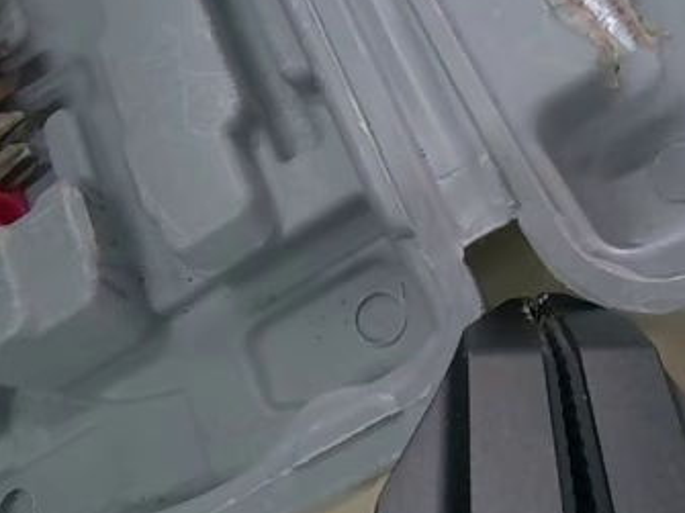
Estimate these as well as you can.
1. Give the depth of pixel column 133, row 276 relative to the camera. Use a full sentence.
The distance from the camera to pixel column 133, row 276 is 13.1 centimetres.
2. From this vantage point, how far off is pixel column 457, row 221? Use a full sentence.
From the lens, pixel column 457, row 221 is about 9.8 centimetres away.
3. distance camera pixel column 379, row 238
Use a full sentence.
In this image, the depth of pixel column 379, row 238 is roughly 11.5 centimetres.
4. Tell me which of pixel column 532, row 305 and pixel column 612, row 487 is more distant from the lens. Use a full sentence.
Comparing how far pixel column 532, row 305 and pixel column 612, row 487 are from the camera, the farther is pixel column 532, row 305.
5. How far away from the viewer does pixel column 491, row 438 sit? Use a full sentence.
Seen from the camera, pixel column 491, row 438 lies at a depth of 6.6 centimetres.
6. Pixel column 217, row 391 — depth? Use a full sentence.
The camera is separated from pixel column 217, row 391 by 12.4 centimetres.
